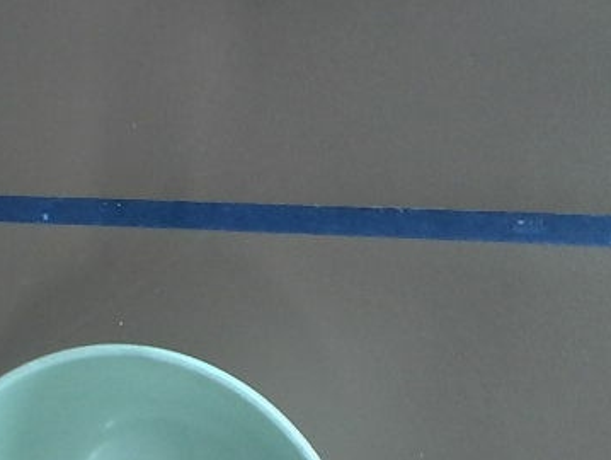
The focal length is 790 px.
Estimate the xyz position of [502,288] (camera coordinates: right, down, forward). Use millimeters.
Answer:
(64, 19, 264)

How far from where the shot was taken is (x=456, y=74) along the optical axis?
269 mm

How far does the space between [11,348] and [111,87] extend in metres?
0.101

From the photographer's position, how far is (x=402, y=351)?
26.6 centimetres

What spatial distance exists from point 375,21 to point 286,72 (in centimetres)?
3.5

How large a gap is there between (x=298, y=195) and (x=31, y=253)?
99 mm

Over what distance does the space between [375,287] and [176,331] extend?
2.76 inches

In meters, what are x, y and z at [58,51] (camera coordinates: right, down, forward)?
(-0.092, -0.066, 0.282)

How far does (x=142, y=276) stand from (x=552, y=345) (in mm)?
138

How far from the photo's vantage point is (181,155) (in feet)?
0.905

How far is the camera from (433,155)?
0.268 metres

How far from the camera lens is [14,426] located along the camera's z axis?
24.1cm

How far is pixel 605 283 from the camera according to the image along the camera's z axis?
0.261 m

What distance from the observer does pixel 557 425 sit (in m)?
0.261

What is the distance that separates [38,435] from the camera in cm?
25.0

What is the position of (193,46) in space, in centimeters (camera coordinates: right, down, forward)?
(-4.0, -6.6, 27.8)

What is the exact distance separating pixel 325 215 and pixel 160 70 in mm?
79

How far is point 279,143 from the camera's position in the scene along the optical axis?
273 millimetres
